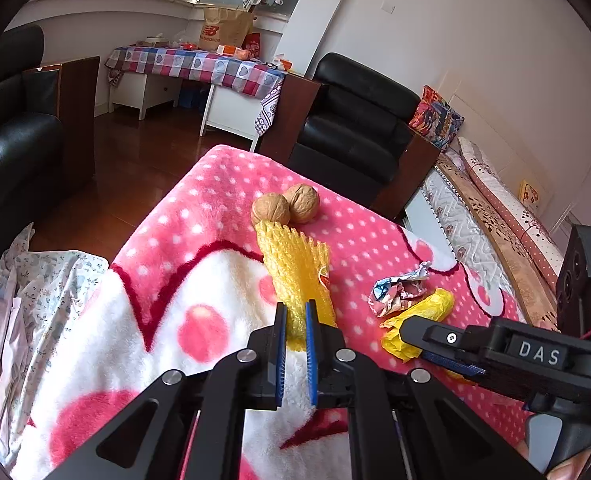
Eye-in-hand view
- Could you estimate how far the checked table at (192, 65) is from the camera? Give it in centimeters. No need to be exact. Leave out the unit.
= 102
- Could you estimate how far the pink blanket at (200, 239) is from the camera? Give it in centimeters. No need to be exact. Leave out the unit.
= 16
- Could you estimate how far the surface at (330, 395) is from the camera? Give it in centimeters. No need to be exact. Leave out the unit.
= 6
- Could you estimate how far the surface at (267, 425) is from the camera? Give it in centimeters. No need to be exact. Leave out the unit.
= 10
